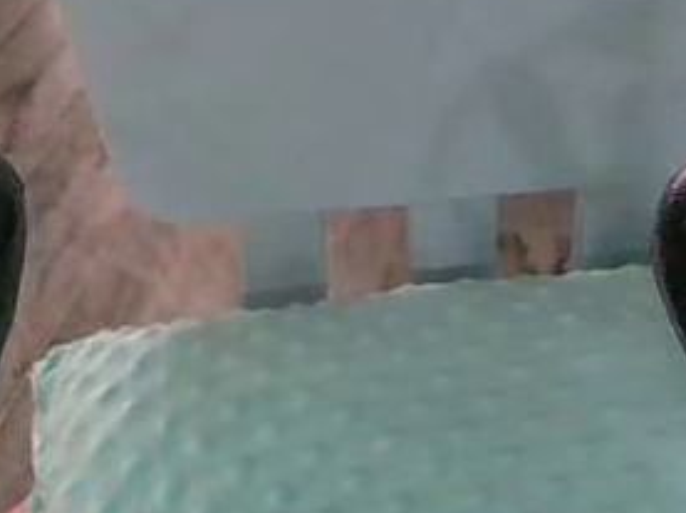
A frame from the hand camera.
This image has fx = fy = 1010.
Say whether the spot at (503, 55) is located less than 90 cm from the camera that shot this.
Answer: Yes.
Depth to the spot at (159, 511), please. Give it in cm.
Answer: 41.9 cm.
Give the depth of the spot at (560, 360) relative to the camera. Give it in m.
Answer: 0.470 m.
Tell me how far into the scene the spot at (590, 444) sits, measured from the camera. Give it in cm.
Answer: 43.7 cm.
